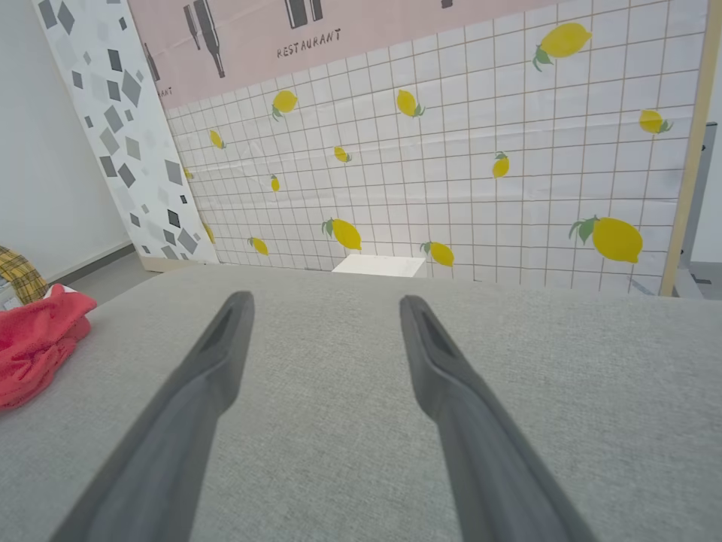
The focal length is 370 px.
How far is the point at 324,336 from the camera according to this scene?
0.32m

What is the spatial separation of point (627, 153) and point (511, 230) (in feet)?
0.75

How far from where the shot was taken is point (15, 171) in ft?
4.74

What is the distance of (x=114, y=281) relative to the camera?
1.59 m

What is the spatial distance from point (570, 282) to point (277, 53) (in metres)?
0.82

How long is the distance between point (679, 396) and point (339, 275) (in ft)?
1.00

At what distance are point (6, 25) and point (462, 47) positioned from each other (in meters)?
1.92

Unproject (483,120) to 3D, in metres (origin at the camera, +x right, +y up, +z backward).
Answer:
(0.232, 0.286, -0.740)

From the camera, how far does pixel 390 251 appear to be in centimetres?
97.4

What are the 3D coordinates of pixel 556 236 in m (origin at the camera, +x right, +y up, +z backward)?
(0.381, 0.068, -0.783)

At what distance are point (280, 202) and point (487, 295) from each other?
32.05 inches

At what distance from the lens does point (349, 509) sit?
18.7cm

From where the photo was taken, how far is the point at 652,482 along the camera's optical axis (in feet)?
0.60

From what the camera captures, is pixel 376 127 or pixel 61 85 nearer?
pixel 376 127

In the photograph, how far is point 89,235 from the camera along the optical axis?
5.700 ft

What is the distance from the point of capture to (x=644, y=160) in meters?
0.66

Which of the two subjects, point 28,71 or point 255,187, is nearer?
point 255,187

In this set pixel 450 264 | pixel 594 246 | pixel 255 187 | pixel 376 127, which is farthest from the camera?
pixel 255 187

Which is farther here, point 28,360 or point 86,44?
point 86,44

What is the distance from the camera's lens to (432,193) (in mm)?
853

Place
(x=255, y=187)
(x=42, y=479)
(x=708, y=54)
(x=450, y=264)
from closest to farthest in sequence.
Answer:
(x=42, y=479) → (x=708, y=54) → (x=450, y=264) → (x=255, y=187)

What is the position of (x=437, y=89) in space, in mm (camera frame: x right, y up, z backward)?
(148, 355, -748)

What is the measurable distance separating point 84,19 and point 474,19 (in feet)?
3.87
